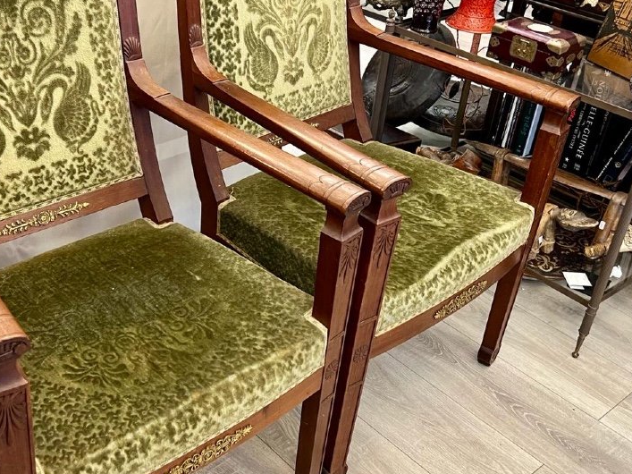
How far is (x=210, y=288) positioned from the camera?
120cm

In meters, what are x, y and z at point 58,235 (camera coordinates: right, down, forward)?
(-0.65, 0.00, 1.85)

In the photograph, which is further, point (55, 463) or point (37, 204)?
point (37, 204)

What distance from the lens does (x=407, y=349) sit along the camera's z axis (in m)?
1.89

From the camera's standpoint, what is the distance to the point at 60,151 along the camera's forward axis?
121cm

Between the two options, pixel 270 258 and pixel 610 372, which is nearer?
pixel 270 258

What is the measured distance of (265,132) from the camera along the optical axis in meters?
1.57

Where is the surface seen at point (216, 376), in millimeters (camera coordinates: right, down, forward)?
(-138, 193, 1043)

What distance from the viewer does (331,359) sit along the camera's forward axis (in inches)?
48.9

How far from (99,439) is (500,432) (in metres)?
1.02

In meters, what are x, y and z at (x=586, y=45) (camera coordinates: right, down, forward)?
(0.66, -0.47, 1.92)

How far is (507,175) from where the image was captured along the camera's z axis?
223cm

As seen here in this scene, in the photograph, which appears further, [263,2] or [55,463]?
[263,2]

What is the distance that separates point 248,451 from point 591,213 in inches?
46.9

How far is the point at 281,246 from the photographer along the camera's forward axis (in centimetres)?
138

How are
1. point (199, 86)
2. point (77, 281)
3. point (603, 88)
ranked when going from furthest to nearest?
point (603, 88), point (199, 86), point (77, 281)

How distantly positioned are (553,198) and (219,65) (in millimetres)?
1237

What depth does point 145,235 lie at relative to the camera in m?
1.33

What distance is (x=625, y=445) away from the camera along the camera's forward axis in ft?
5.55

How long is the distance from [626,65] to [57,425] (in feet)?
4.86

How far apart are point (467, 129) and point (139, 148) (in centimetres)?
143

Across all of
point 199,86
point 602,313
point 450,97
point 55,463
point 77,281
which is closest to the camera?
point 55,463

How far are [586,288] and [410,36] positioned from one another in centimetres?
77
